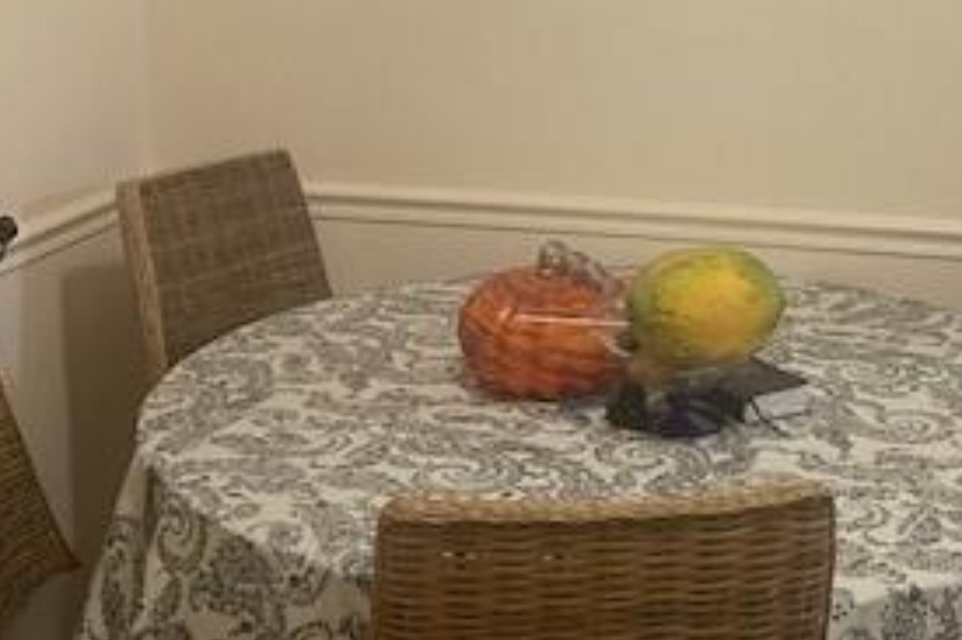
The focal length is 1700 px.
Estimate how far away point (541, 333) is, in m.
2.088
